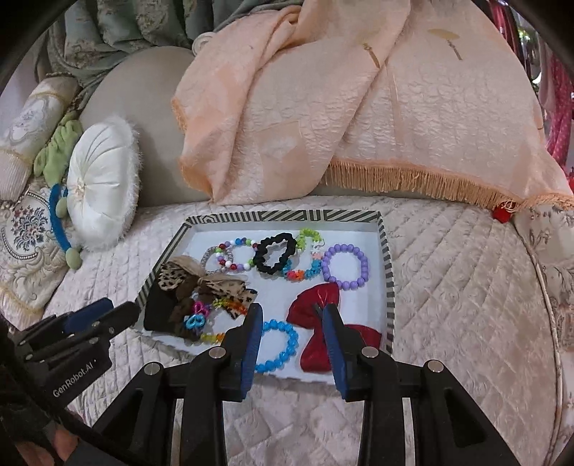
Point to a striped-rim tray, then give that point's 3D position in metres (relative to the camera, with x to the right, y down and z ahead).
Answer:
[287, 215], at (-0.002, -0.058, 0.329)

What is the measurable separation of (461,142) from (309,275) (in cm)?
33.8

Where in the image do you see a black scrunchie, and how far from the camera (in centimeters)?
[262, 255], 30.2 centimeters

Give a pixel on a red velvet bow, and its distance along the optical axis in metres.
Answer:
(309, 305), 0.234 metres

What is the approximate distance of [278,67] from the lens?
290 mm

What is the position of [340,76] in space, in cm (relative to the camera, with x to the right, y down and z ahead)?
(7.8, -27.0, 24.7)

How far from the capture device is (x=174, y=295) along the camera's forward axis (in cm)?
26.6

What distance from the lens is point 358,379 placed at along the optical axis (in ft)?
0.221

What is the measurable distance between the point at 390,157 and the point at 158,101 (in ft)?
1.735

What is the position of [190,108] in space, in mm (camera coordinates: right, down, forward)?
(-209, -311, 361)

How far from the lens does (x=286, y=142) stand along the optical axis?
334mm

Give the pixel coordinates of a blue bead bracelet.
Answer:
(292, 335)

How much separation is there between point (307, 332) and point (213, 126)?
368 millimetres

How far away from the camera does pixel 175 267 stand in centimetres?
27.5

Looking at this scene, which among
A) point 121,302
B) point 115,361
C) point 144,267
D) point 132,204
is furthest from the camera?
point 132,204

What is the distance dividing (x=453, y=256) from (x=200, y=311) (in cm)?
34.7

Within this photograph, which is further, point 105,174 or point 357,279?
point 105,174

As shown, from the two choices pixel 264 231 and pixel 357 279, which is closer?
pixel 357 279

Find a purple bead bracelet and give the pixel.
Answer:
(362,258)

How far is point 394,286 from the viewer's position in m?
0.206

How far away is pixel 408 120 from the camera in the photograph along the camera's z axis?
257 mm

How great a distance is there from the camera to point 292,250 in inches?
11.37
